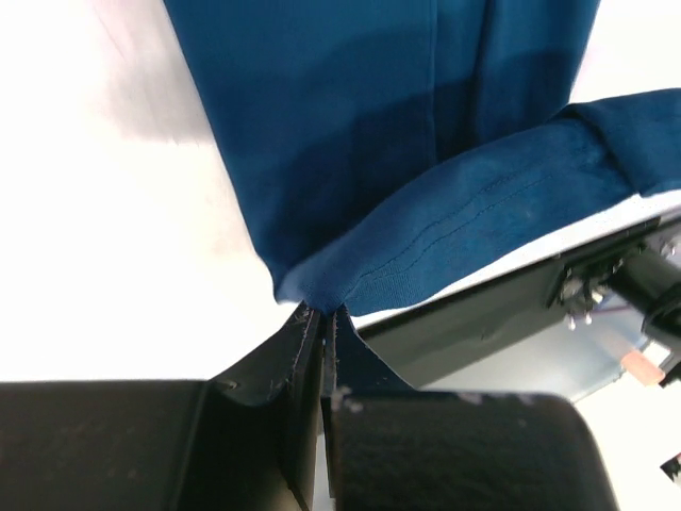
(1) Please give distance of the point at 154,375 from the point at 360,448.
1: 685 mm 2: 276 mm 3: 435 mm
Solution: 2: 276 mm
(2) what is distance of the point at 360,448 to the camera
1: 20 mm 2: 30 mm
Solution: 2: 30 mm
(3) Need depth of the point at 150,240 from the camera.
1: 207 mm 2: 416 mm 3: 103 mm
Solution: 1: 207 mm
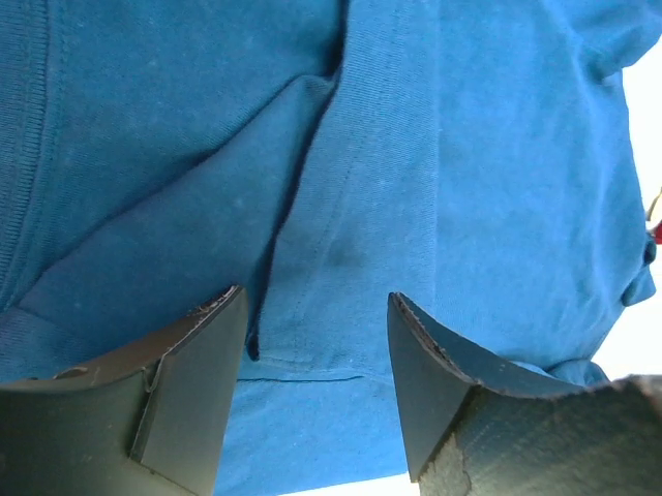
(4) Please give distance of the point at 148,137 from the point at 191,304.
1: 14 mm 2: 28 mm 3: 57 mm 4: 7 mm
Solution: 3: 57 mm
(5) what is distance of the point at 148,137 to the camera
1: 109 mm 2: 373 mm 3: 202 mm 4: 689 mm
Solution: 1: 109 mm
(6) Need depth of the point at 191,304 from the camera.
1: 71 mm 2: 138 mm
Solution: 2: 138 mm
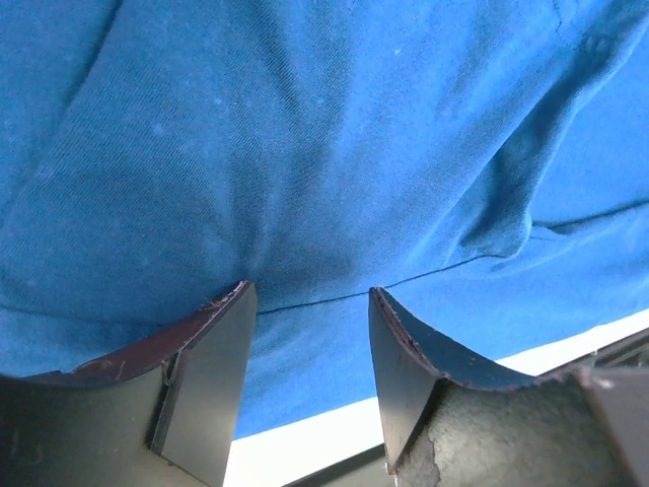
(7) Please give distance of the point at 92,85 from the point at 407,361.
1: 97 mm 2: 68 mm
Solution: 1: 97 mm
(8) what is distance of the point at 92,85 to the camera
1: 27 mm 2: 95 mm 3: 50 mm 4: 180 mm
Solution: 2: 95 mm
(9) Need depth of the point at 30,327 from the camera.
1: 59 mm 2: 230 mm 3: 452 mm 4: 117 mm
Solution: 4: 117 mm
